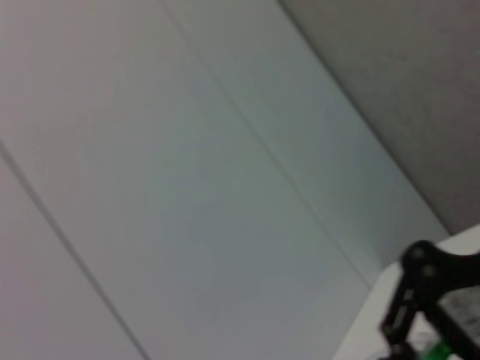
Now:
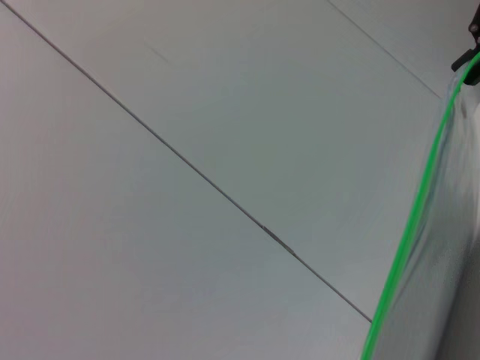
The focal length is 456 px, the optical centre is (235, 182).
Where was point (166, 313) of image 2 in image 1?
out of view
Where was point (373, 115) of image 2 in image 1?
[286, 260]
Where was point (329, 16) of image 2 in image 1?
[261, 158]
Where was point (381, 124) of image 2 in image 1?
[291, 270]
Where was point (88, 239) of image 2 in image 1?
out of view
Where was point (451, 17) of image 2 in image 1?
[365, 184]
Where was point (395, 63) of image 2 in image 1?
[312, 214]
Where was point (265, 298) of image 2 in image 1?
out of view
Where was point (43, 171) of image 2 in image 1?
out of view
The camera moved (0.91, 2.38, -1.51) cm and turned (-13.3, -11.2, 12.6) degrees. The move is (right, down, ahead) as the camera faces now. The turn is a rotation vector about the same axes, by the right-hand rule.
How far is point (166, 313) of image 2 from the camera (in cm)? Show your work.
Same point in image 1: out of view, so can't triangulate
Depth by eye ≈ 43.3 cm
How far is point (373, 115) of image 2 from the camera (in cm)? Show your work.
Same point in image 1: (286, 260)
Lens distortion: small
Without the rotation = (286, 260) rotated by (13.3, 11.2, -12.6) degrees = (383, 131)
Parallax in y = 131 - 115 = 16 px
Pixels from centre = 131 - 182 = -51 px
Depth = (focal length · move down - pixels from centre · move ahead) / parallax = (456 · 2.38 - (-51) · (-1.51)) / 16 = (1085.28 - 77.01) / 16 = 1008.27 / 16 = 63.0 cm
